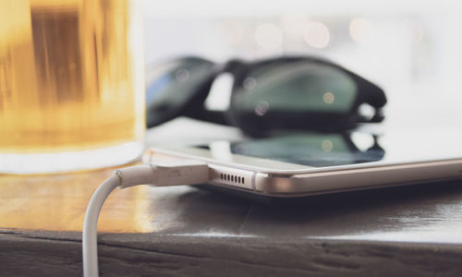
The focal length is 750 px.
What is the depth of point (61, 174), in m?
0.265
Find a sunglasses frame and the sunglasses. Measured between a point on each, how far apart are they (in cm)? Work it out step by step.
Sunglasses frame: at (277, 119), depth ≈ 34.6 cm
Sunglasses: at (264, 93), depth ≈ 34.6 cm
Gap across the image ≈ 1.3 cm
Depth gap = 34.6 − 34.6 = 0.0 cm
Straight-line distance = √(gap across the image² + depth gap²) = √(1.3² + 0.0²) = 1.3 cm
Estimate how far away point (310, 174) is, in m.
0.212
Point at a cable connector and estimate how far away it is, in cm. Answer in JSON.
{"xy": [164, 174], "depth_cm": 22.6}
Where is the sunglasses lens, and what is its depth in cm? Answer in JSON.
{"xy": [292, 95], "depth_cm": 34.7}
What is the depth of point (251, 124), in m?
0.341
